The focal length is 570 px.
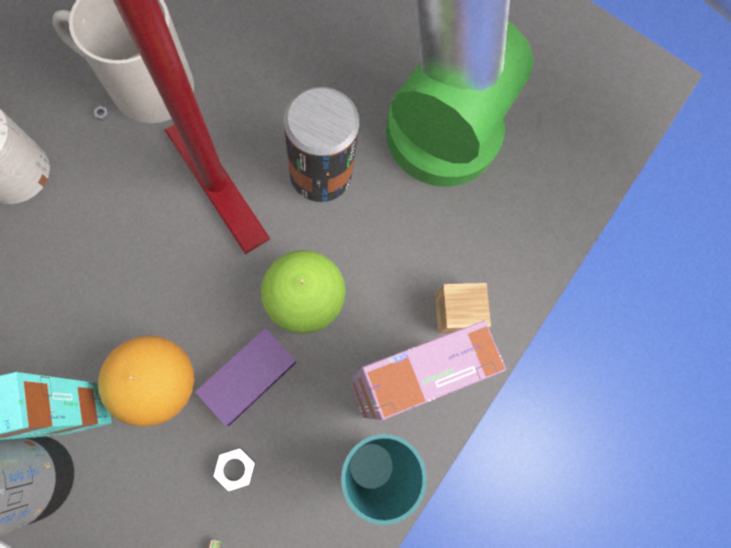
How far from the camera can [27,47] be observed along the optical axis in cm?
62.3

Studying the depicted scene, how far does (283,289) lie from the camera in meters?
0.51

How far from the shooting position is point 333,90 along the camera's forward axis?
50.5 centimetres

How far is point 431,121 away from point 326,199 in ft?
0.46

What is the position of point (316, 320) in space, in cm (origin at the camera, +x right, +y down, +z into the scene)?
(-4.4, 4.2, 52.0)

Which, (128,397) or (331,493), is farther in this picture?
(331,493)

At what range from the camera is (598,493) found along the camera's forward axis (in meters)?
1.43

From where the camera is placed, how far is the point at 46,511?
49.0cm

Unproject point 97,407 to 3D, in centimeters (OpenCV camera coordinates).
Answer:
(-23.9, 12.0, 51.3)

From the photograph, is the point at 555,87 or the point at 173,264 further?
the point at 555,87

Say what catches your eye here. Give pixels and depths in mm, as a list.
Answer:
- cube [461,306]: 551 mm
- can [321,142]: 492 mm
- box [426,372]: 401 mm
- nut [222,472]: 522 mm

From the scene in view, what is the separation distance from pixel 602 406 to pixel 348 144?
49.46 inches

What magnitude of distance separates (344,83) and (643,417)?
4.164ft

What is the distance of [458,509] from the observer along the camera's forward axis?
1.40 m

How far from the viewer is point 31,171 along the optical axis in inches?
21.81

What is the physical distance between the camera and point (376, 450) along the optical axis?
550mm

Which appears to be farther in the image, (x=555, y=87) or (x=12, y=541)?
(x=555, y=87)

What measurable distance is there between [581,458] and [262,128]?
48.31 inches
